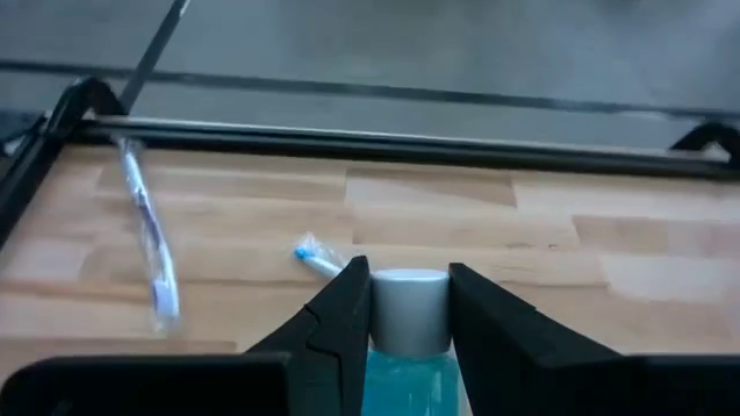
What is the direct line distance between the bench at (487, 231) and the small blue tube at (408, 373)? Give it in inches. 10.8 inches
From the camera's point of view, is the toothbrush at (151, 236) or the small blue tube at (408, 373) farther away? The toothbrush
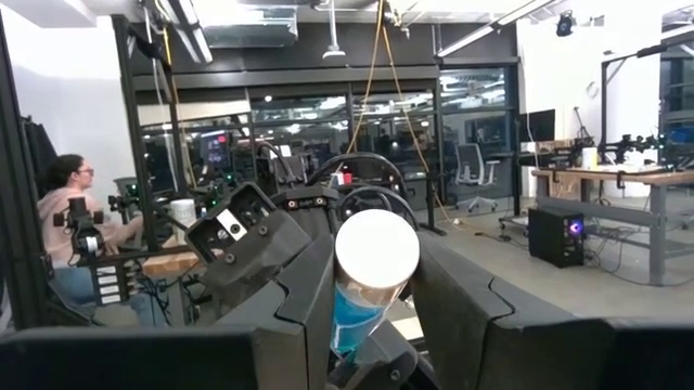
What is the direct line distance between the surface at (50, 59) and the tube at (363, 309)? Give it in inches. 179.7 inches
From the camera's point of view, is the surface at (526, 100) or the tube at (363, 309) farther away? The surface at (526, 100)
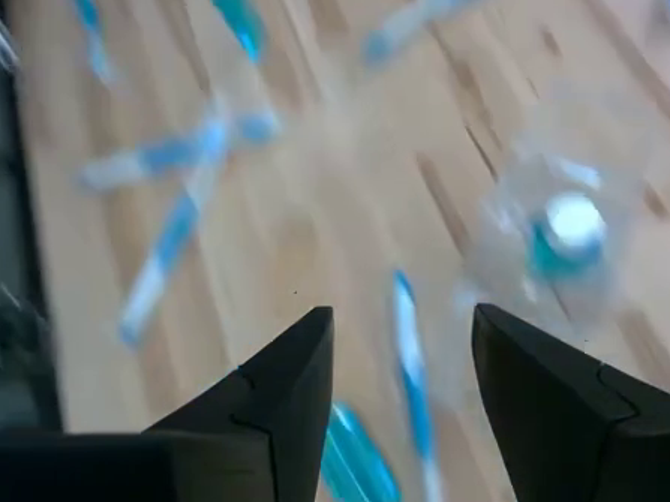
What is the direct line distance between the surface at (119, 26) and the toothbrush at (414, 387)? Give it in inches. 17.2 inches
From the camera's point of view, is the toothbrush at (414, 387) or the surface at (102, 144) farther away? The surface at (102, 144)
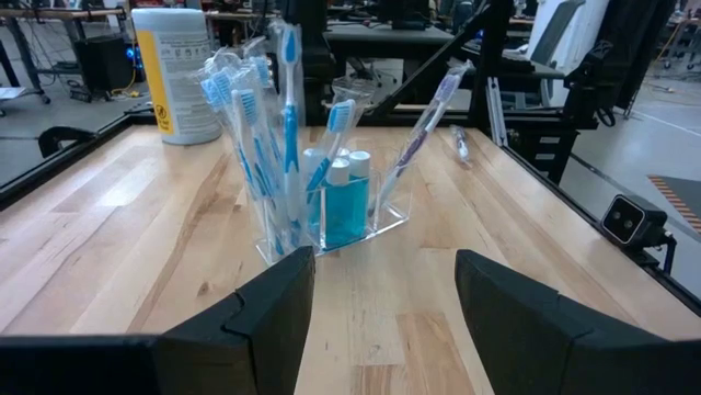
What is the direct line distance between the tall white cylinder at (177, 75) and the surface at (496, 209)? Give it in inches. 21.4 inches
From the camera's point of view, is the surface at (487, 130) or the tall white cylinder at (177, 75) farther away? The surface at (487, 130)
